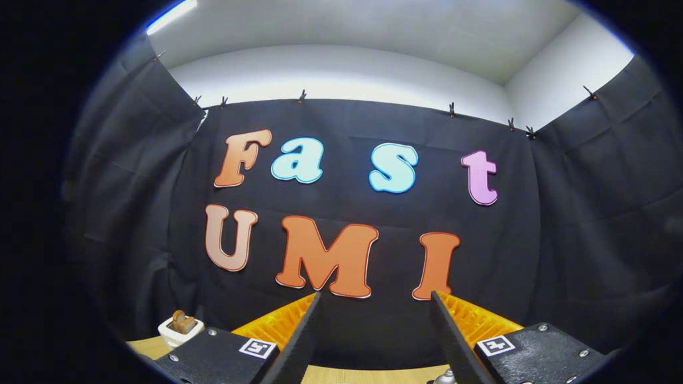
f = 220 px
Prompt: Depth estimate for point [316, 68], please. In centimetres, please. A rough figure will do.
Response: Roughly 173 centimetres from the viewpoint.

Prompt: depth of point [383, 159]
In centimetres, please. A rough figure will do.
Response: Depth: 89 centimetres.

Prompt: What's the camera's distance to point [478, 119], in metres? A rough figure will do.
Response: The depth is 0.97 metres.

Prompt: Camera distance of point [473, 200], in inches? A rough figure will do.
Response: Close to 31 inches.

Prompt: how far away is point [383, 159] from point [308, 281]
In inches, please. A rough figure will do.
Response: About 25 inches, straight-line.

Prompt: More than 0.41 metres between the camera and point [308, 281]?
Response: Yes

